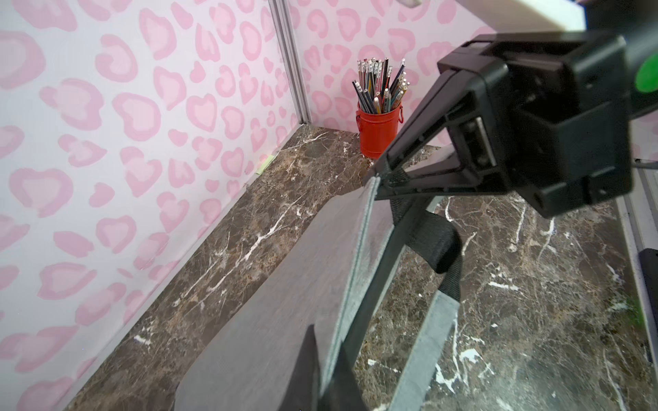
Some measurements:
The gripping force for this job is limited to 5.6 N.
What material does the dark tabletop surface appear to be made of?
It appears to be made of marble or a marble-look material.
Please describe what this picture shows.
A black gripper is positioned at a piece of grey fabric on a dark, veined surface, with a red container of pencils in the background beside a pink and white wall.
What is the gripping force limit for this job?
5.6 N
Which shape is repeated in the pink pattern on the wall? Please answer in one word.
Hearts
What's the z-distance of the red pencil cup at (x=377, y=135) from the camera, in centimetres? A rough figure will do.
53 cm
